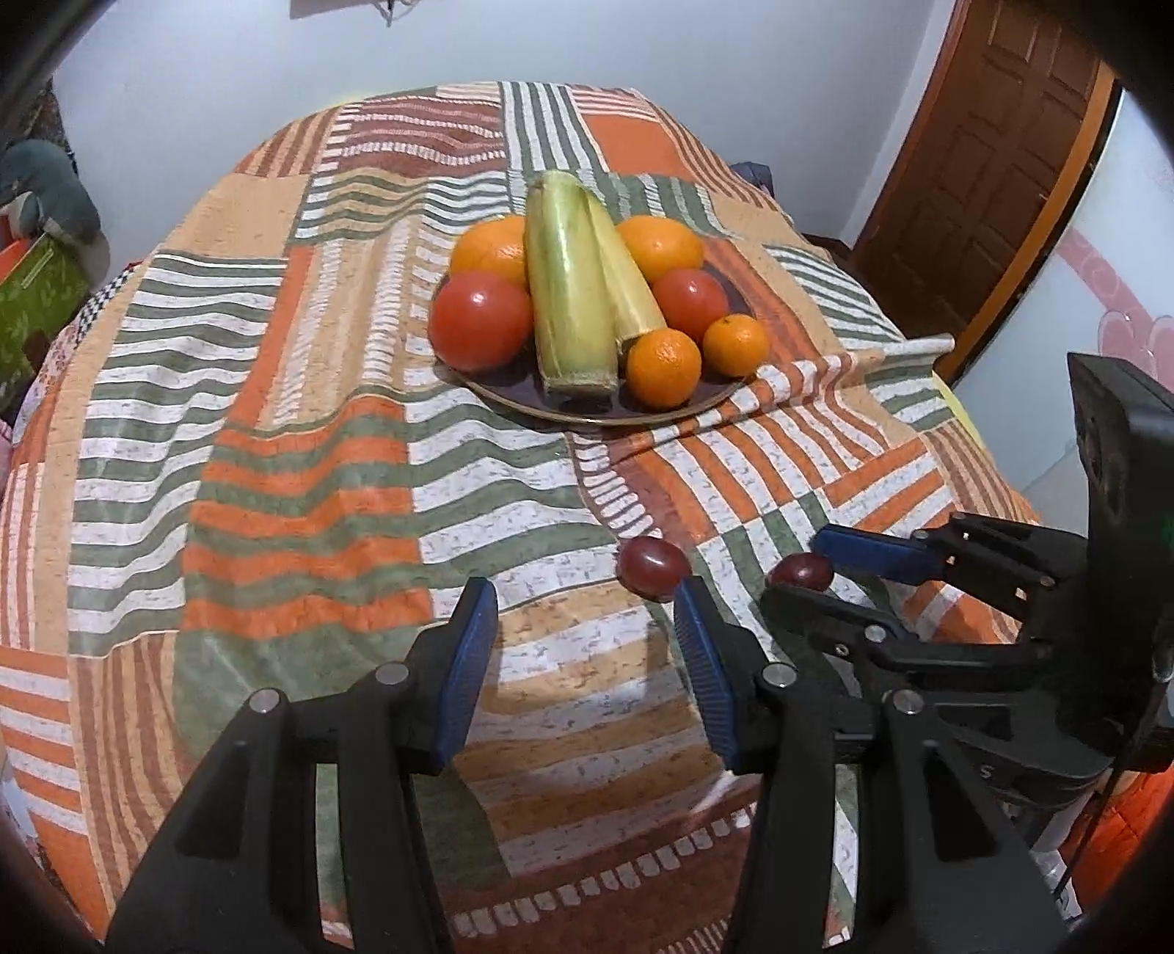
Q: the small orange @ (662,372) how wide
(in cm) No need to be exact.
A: 3 cm, roughly.
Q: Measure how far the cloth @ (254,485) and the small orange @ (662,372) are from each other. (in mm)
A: 198 mm or so.
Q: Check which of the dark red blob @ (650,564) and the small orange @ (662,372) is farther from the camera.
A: That's the small orange.
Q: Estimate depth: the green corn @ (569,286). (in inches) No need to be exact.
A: 7 in, roughly.
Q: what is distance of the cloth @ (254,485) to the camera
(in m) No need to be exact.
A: Depth: 0.17 m.
